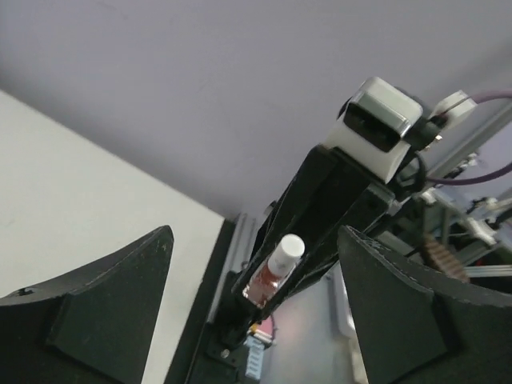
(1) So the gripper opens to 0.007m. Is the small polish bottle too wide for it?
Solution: yes
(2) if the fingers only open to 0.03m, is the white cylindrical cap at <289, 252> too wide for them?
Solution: no
